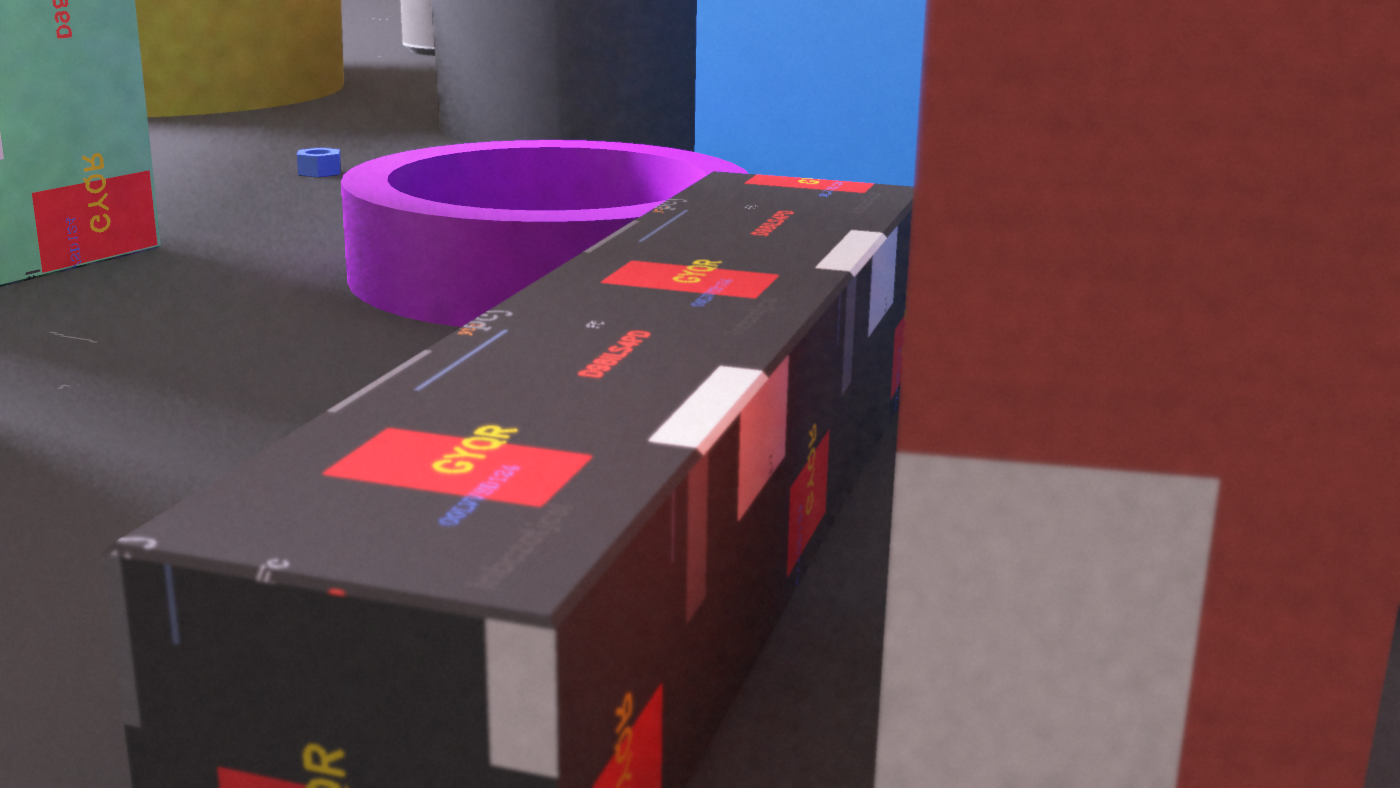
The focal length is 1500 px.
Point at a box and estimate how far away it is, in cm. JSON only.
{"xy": [533, 518], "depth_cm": 13.6}
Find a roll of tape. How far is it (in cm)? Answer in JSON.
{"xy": [494, 246], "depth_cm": 31.5}
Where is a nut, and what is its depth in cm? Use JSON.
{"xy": [319, 162], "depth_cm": 46.9}
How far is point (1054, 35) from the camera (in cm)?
9.2
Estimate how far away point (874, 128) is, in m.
0.360
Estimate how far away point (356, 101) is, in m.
0.618
